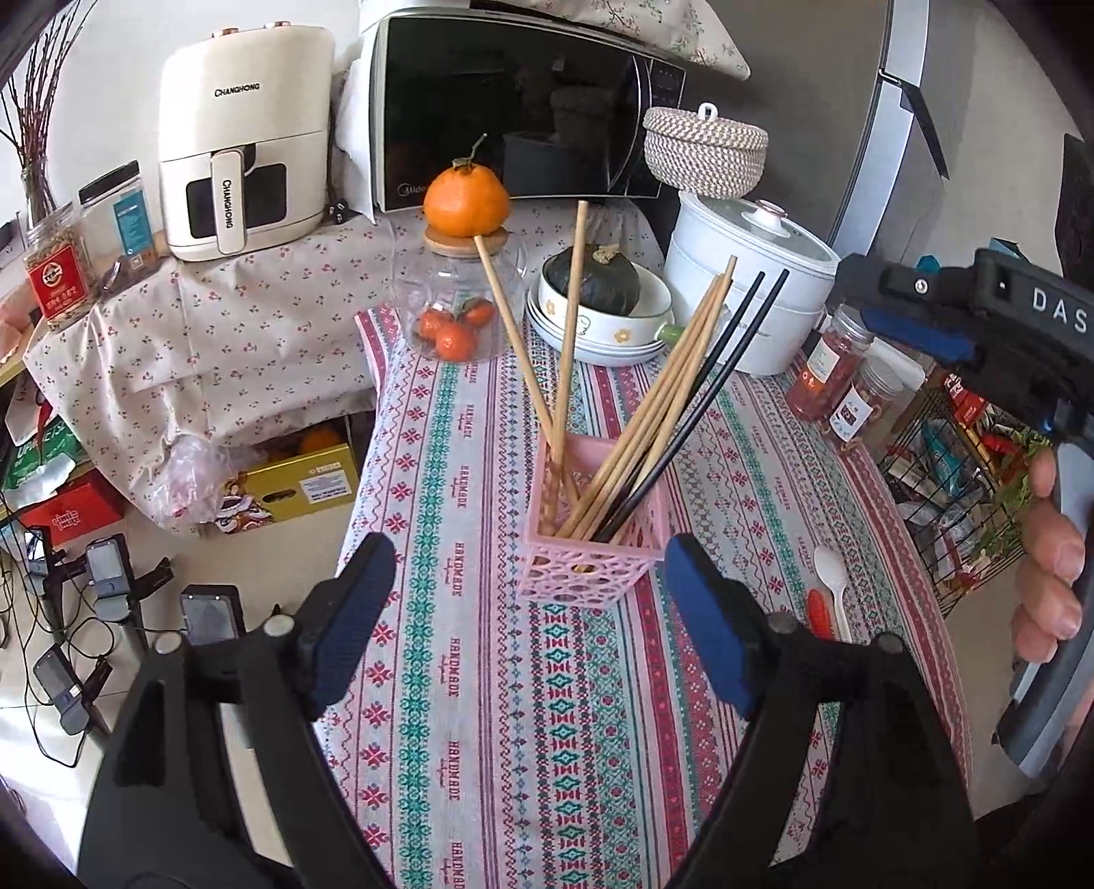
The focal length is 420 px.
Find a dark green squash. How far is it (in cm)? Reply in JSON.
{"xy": [609, 279], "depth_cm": 39.8}
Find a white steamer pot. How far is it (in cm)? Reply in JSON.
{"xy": [712, 230], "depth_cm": 38.6}
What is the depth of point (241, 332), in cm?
42.3
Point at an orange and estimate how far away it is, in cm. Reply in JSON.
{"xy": [457, 340], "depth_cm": 41.1}
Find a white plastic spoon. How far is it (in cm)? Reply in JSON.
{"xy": [829, 566], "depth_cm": 29.5}
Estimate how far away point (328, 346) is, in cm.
51.1
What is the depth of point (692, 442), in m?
0.393
